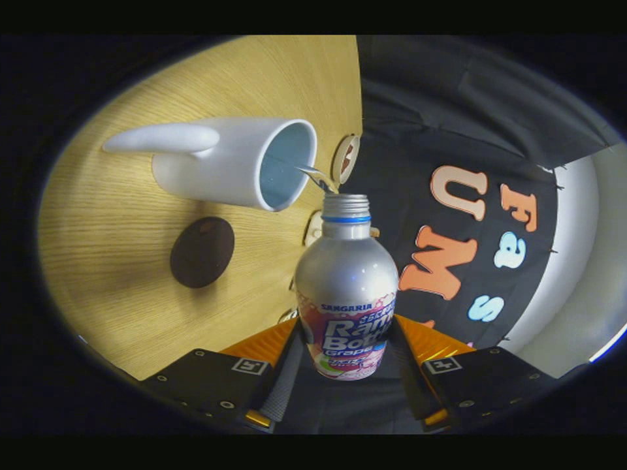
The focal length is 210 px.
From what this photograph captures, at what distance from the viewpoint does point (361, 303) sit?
104mm

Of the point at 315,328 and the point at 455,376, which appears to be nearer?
the point at 455,376

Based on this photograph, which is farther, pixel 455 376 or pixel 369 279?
pixel 369 279

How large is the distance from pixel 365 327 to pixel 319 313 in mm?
29

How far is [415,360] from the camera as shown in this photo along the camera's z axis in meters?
0.074

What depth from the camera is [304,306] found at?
0.393ft

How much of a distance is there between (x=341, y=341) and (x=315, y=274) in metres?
0.054

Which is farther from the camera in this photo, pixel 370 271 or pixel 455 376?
pixel 370 271

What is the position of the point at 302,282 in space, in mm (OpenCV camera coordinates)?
(-7, 31, 117)

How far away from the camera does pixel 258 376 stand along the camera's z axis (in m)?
0.063

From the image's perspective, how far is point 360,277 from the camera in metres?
0.104

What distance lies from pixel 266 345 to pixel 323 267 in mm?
61

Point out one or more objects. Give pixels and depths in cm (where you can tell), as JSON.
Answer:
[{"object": "white cup", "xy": [231, 162]}, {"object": "bench", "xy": [113, 228]}, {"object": "bottle", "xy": [345, 287], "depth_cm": 10.4}, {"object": "dark coaster", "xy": [202, 252]}]

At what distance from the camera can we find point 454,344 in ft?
0.259

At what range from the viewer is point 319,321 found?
0.114 metres

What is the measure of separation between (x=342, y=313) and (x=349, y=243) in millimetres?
44

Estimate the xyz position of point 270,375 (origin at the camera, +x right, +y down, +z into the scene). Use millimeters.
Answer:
(-21, 66, 67)

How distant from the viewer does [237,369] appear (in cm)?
6.6
